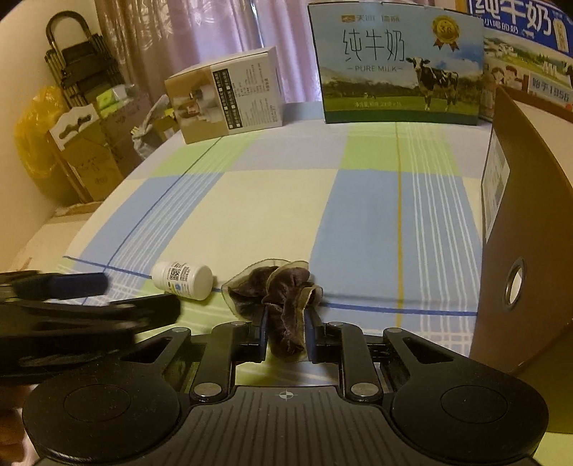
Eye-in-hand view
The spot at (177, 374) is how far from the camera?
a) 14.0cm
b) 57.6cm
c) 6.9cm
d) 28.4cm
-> c
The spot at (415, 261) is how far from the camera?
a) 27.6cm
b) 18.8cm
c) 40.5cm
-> b
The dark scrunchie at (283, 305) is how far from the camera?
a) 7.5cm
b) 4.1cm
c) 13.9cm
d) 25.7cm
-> c
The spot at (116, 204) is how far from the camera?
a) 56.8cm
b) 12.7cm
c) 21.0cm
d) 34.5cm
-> d
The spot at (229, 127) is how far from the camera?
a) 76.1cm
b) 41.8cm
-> b
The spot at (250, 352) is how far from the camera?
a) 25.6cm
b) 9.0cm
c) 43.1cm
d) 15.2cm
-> b
